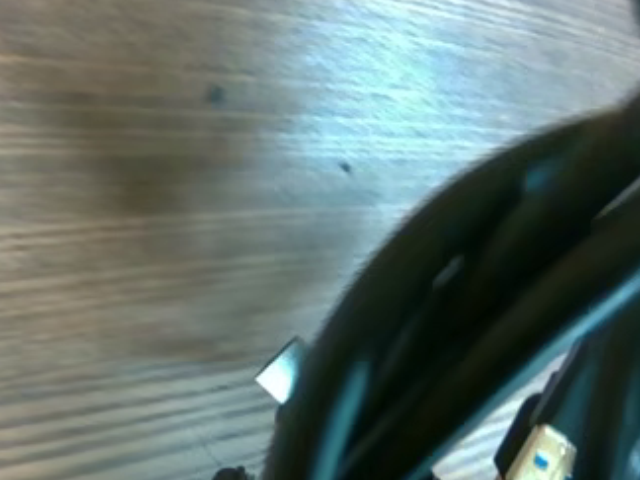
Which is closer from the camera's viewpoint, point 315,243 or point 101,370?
point 101,370

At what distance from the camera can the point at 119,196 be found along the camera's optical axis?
0.472 ft

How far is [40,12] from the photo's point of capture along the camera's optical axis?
12.5cm

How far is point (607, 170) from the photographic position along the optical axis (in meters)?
0.08

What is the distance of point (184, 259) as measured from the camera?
0.520 feet

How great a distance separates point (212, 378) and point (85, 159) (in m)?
0.07

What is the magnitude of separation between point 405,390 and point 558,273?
22mm

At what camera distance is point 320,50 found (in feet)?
0.55

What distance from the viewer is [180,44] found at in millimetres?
144

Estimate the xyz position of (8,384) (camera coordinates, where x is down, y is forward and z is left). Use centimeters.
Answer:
(3.3, 13.8, 7.0)

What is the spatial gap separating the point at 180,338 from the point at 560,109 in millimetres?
159

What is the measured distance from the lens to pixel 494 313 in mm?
77

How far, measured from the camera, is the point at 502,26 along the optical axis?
8.17 inches

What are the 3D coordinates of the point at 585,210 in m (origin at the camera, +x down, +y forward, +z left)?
(-0.003, 0.076, -0.030)

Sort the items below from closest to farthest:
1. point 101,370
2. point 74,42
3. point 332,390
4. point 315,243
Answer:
point 332,390
point 74,42
point 101,370
point 315,243

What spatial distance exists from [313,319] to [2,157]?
0.321 ft

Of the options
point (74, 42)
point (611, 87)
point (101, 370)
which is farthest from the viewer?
point (611, 87)

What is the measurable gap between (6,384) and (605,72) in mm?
228

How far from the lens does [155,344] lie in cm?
15.9

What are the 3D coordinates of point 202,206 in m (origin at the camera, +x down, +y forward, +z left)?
(-0.008, 0.158, 0.029)

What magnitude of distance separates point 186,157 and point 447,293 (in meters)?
0.09

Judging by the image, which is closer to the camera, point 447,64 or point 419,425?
point 419,425
